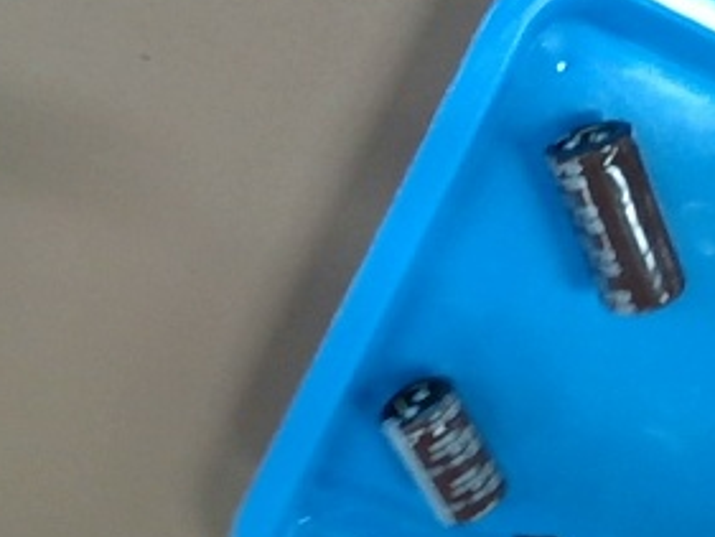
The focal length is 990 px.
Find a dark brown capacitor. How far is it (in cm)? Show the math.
Location: (604, 179)
Edges: (584, 129), (650, 308)
Size in the image = √((650 − 584)² + (308 − 129)²) = 191 px
Actual size ≈ 6.4 cm
Distance from the camera = focal length × actual size / size in the image = 990 × 6.4 / 191 = 33.2 cm
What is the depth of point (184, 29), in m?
0.336
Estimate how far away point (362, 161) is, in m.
0.348
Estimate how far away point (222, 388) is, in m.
0.372
